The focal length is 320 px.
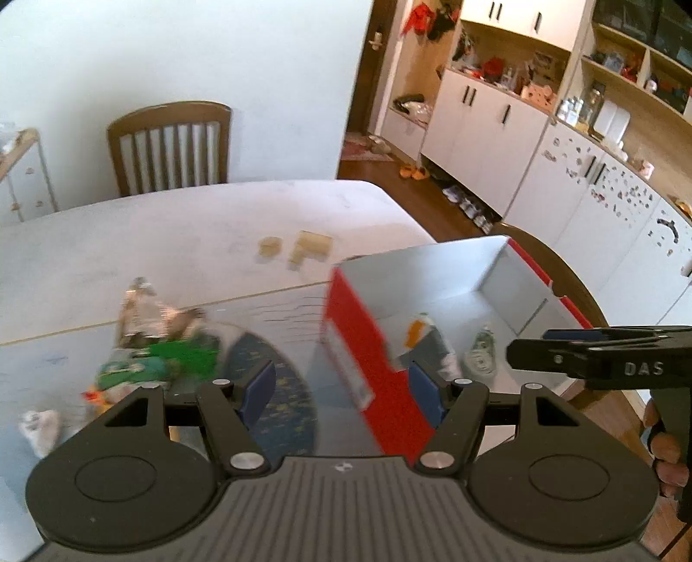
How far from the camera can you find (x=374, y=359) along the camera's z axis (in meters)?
0.27

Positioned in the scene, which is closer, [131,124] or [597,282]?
[131,124]

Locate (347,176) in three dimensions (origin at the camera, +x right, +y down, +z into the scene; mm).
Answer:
(35, -860, 2361)

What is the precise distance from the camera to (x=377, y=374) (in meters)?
0.27

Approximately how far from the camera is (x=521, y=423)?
0.227 ft

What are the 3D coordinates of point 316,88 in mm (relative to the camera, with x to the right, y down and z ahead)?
(-102, -803, 1114)

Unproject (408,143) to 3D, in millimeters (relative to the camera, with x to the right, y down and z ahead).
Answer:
(591, -1299, 2635)

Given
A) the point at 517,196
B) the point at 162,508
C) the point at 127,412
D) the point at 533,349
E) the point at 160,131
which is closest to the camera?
the point at 162,508

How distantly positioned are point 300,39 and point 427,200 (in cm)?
163.8

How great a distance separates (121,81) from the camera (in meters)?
0.74

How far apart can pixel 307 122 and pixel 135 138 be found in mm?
690

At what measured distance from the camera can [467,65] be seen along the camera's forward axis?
1.99 metres

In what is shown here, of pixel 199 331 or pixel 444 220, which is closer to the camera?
pixel 199 331

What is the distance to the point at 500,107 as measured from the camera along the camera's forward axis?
1713 mm

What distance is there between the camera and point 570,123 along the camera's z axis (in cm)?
138.1

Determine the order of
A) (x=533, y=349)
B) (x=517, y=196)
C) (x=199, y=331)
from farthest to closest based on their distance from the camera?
1. (x=517, y=196)
2. (x=199, y=331)
3. (x=533, y=349)

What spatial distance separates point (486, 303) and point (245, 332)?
0.35 meters

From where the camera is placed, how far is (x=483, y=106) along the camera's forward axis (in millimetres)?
1829

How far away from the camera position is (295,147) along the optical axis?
4.196 feet

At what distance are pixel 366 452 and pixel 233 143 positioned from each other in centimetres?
121.6

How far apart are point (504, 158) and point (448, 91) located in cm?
73.9

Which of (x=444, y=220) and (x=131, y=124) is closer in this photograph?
(x=131, y=124)

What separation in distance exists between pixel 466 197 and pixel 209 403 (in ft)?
8.25
